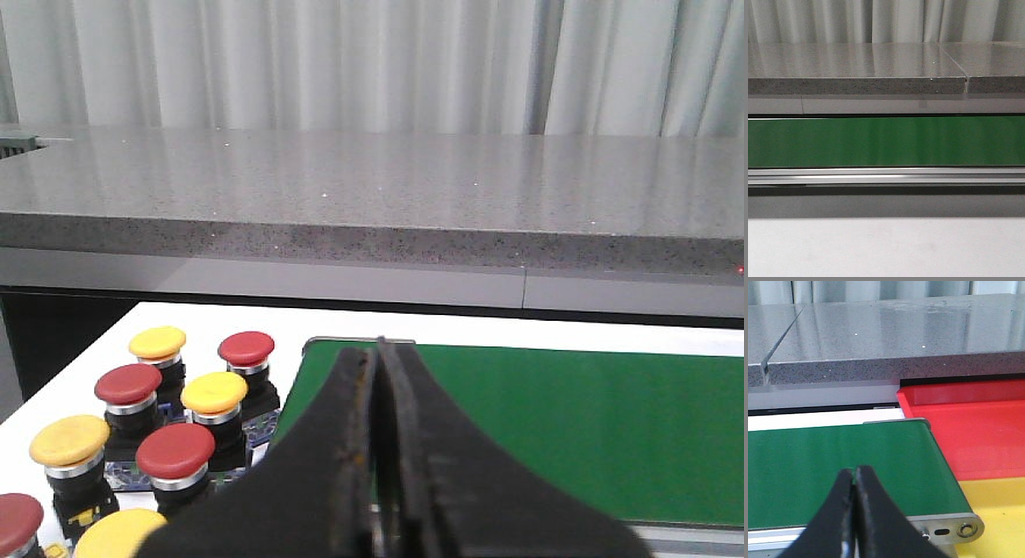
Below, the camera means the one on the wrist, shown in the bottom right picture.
Question: how far is the belt at (774, 472) away from the gripper tips
In millimetres, please.
Answer: Looks like 202 mm.

Question: Give the along-axis distance from the fingertip plane to the yellow tray at (1021, 519). In millimetres, please.
Answer: 162 mm forward.

Question: In 3D, how far are the fingertips from the red tray at (994, 428), in millimetres?
Answer: The gap is 416 mm.

Question: Am I to the right of the yellow tray at (1021, 519), meaning I should slide left? Answer yes or no.
Answer: no

Question: In its own camera frame, must the tool tip rise or drop to point straight at the yellow tray at (1021, 519)?
Answer: Direction: down.

